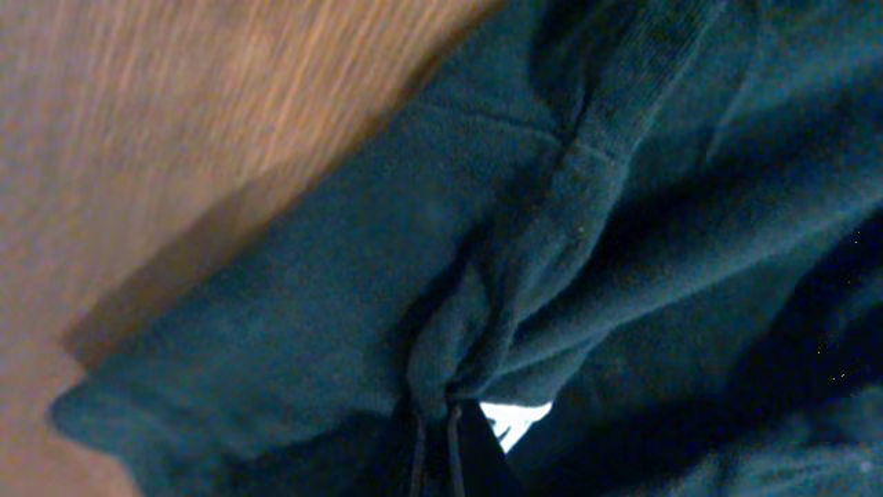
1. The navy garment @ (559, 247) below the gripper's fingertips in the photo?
no
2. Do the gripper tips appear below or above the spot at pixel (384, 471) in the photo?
above
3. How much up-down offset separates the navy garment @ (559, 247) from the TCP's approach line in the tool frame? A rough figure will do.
3 cm up
